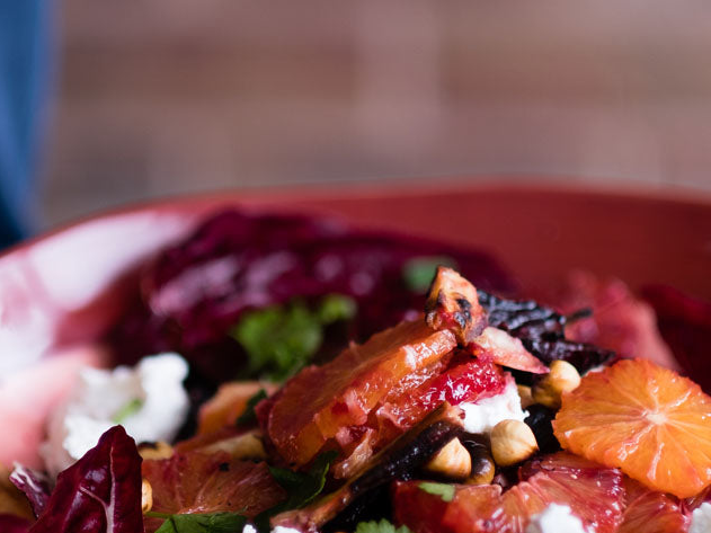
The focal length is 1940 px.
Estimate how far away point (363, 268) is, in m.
0.58
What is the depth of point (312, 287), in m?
0.57
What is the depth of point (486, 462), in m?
0.42
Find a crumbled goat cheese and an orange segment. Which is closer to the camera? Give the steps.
Crumbled goat cheese: at (120, 405), depth ~ 50.8 cm
Orange segment: at (354, 388), depth ~ 43.6 cm
Compare the depths: 43.6 < 50.8
Closer: orange segment
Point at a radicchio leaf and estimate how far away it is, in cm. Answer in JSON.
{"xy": [278, 276], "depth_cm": 58.1}
